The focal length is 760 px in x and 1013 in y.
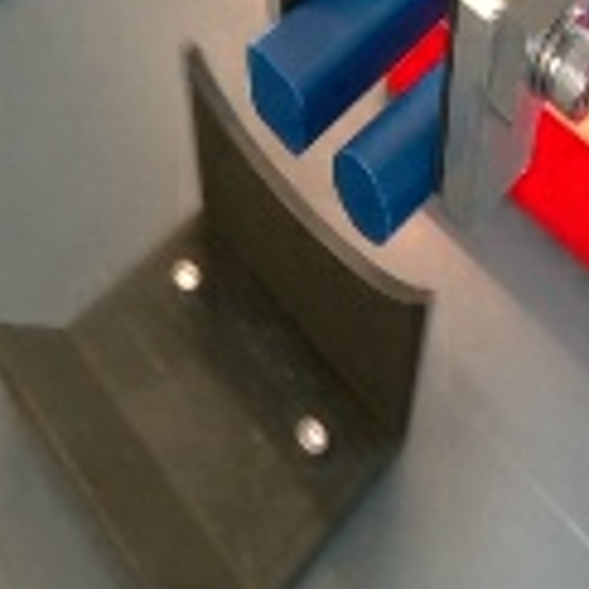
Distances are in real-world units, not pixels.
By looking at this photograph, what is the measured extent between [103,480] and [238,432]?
2.13 inches

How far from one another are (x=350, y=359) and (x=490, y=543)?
7.3 centimetres

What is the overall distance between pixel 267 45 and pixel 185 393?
0.554 feet

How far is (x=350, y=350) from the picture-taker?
28.5cm

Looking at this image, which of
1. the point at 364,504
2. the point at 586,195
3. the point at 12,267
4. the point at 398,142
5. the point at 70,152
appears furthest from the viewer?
the point at 70,152

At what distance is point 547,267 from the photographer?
330 mm

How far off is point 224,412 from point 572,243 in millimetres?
163

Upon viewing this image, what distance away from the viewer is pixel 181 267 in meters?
0.316

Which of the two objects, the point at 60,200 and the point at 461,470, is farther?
the point at 60,200

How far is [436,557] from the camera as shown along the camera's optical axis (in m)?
0.275

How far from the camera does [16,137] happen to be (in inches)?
14.38

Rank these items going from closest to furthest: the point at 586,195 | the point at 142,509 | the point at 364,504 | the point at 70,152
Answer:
the point at 142,509 < the point at 364,504 < the point at 586,195 < the point at 70,152

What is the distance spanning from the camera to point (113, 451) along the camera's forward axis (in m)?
0.273

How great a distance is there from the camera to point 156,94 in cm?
37.7

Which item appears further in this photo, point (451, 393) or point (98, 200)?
point (98, 200)

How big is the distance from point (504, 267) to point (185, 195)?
0.481 feet

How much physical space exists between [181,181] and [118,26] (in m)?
0.090

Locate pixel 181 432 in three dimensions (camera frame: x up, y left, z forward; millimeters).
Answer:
(-38, 42, 291)

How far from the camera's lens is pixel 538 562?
273mm

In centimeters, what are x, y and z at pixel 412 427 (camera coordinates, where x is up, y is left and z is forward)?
(-3.9, -4.7, 29.8)

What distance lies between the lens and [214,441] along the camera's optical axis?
0.947ft

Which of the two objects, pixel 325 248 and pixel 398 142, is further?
pixel 325 248

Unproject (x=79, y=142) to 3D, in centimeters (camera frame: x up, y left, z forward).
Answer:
(5.5, 10.1, 36.4)
